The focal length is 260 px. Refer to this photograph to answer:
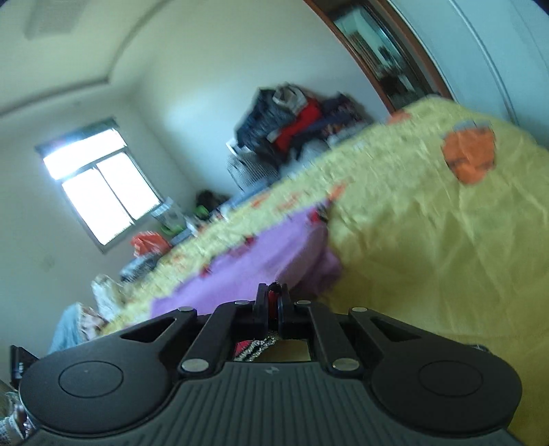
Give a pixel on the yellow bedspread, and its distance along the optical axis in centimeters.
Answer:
[429,240], 19.6 centimeters

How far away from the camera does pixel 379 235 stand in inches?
10.26

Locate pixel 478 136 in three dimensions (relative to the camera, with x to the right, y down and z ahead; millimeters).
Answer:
(292, -134, 258)

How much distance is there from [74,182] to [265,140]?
87.91 inches

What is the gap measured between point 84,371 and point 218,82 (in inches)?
126.12

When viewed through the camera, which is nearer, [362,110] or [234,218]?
[234,218]

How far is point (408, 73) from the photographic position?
3081 mm

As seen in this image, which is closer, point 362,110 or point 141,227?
point 362,110

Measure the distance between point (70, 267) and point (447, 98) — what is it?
337.4cm

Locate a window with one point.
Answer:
(99, 185)

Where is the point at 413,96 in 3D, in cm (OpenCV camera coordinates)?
(224.6, -214.3, 322.2)

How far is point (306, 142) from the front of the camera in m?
2.27

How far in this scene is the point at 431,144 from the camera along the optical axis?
353 mm

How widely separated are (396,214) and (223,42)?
304.8 cm

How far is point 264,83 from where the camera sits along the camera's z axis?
8.119 feet

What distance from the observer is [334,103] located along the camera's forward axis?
2.14 meters

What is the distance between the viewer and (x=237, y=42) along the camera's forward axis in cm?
228.5

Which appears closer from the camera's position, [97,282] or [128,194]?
[97,282]

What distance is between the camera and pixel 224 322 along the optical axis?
7.8 cm
